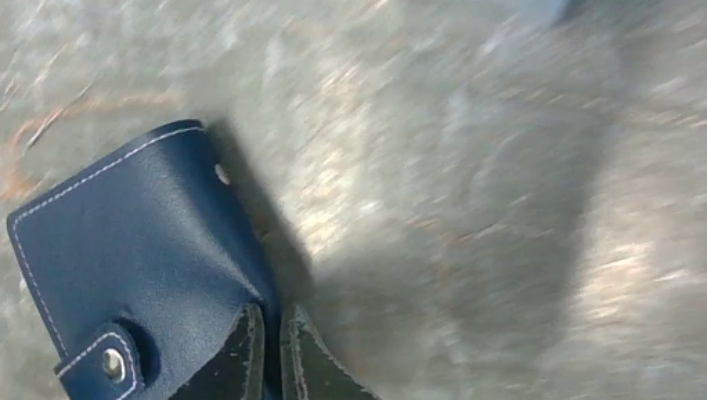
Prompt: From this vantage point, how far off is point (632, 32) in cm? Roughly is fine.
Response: 13 centimeters.

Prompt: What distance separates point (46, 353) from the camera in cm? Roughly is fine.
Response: 19 centimeters.

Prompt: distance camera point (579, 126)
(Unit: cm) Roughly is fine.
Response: 14 centimeters.

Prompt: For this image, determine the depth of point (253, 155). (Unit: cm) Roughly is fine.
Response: 16 centimeters.

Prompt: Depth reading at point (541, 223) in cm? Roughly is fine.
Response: 14 centimeters.

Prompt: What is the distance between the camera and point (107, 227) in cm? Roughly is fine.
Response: 16 centimeters.

